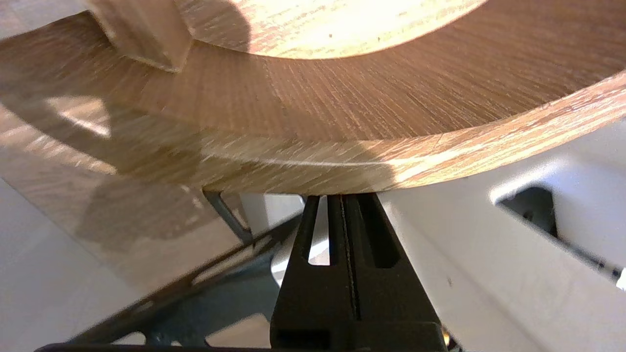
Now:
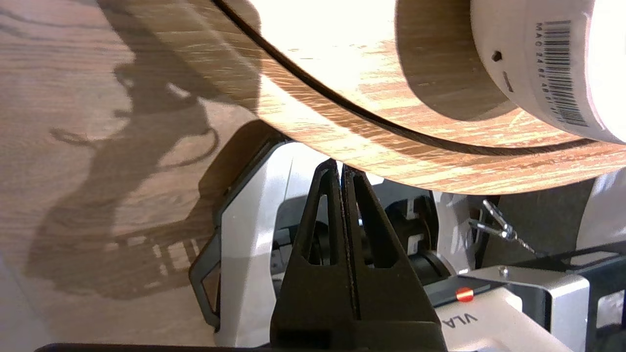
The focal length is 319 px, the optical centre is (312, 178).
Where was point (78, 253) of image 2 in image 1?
[112, 203]
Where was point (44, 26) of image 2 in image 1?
out of view
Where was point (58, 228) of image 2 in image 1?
[84, 181]
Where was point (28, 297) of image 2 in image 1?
[88, 250]
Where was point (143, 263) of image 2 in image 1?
[176, 200]
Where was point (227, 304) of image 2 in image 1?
[253, 216]
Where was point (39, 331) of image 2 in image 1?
[111, 277]
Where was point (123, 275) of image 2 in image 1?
[162, 216]
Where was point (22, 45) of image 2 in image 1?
out of view
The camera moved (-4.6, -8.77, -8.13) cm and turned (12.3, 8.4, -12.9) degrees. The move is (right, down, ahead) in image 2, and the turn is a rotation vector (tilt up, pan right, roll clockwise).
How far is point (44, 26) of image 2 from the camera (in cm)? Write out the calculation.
In image 1: out of view, so can't triangulate
Depth ≈ 55.2 cm
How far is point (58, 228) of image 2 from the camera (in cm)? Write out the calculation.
In image 1: (84, 181)
Lens distortion: small
Corrected for the turn = (84, 181) rotated by (-12.3, -8.4, 12.9) degrees = (0, 190)
Disparity in x = 0 - 58 = -58 px
Pixels from centre = 0 - 312 = -312 px
Depth = (focal length × move right - pixels from centre × move ahead) / disparity = (319 × (-4.6) - (-312) × (-8.13)) / (-58) = (-1467.4 - 2536.56) / (-58) = -4003.96 / (-58) = 69.0 cm
